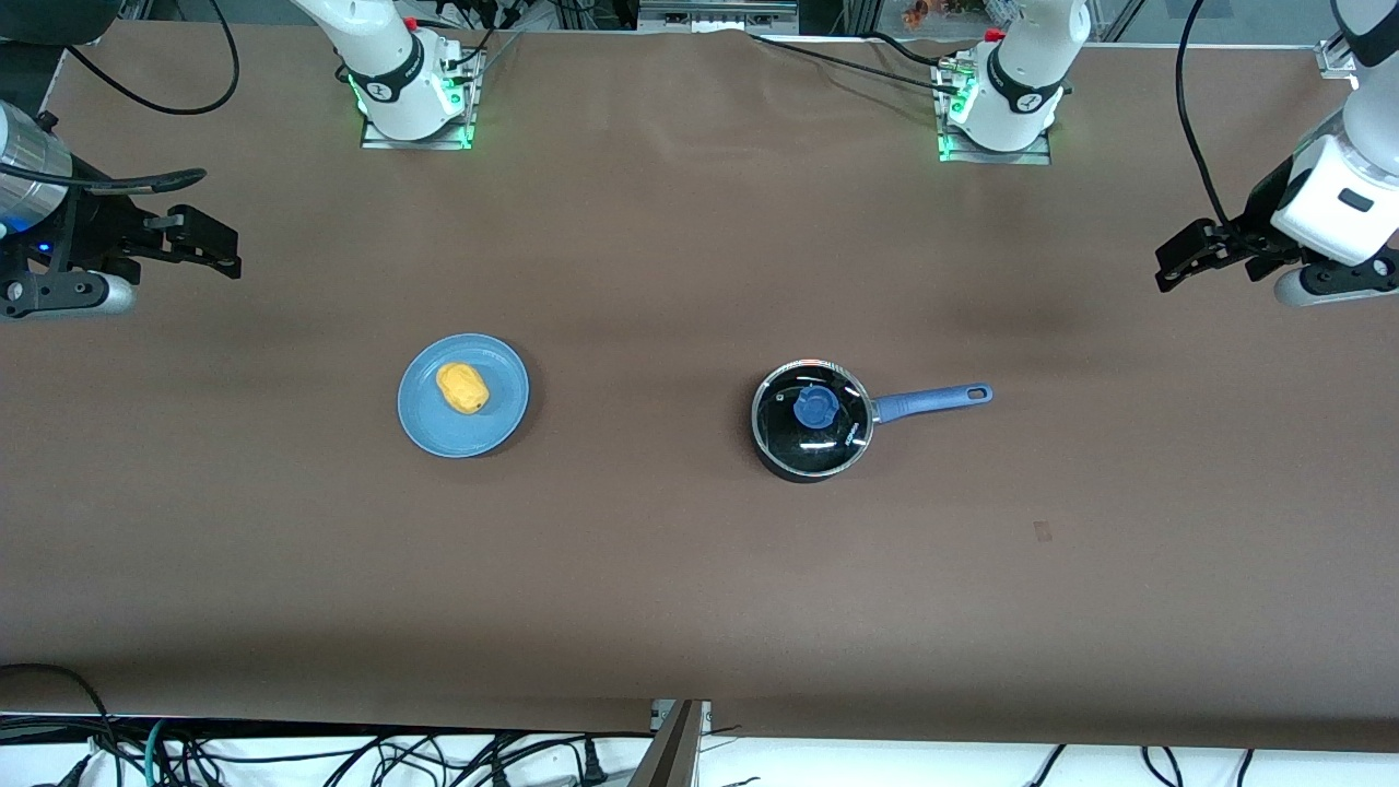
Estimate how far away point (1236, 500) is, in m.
1.058
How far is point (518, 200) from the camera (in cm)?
121.9
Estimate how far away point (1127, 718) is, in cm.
96.3
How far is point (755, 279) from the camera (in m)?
1.171
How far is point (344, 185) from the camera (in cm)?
123.1
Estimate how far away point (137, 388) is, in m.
1.113
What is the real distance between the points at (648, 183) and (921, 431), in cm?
61.2
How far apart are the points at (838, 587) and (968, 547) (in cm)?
20.0
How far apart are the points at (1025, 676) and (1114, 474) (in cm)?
32.9
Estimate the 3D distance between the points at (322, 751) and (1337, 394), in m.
1.582
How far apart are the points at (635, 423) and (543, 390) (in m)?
0.153
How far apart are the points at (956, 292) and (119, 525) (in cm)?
132.5
